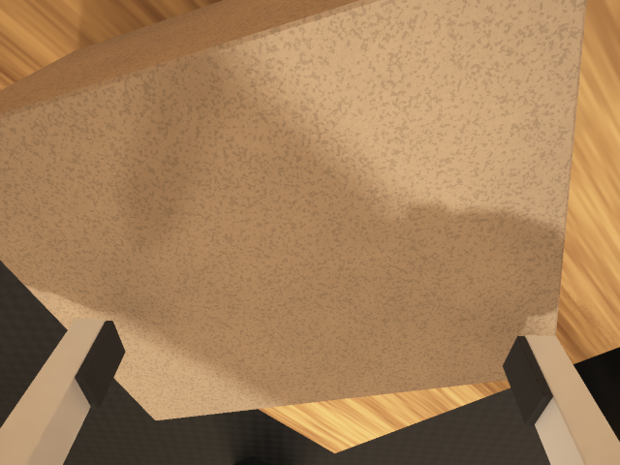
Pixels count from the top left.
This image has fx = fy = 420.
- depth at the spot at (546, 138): 8.2 centimeters
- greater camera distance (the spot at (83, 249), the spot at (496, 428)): the spot at (496, 428)
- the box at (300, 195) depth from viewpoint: 9.3 centimeters
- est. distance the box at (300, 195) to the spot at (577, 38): 5.8 centimeters
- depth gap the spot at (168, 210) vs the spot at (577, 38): 2.6 centimeters
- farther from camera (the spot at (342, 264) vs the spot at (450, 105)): the spot at (342, 264)
